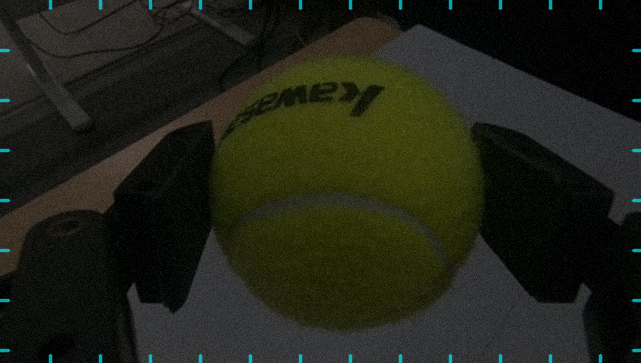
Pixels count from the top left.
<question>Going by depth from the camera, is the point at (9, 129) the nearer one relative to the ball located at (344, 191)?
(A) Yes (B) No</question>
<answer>(B) No</answer>
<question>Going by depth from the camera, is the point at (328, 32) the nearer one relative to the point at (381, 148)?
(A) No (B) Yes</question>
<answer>(A) No</answer>
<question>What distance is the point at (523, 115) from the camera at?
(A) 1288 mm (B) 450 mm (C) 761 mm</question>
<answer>(B) 450 mm</answer>
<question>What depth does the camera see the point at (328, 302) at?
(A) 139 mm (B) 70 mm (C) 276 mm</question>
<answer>(B) 70 mm</answer>
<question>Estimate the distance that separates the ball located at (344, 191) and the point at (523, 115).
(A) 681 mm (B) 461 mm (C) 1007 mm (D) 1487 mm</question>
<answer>(B) 461 mm</answer>
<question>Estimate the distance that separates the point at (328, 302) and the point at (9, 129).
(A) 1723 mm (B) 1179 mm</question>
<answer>(A) 1723 mm</answer>
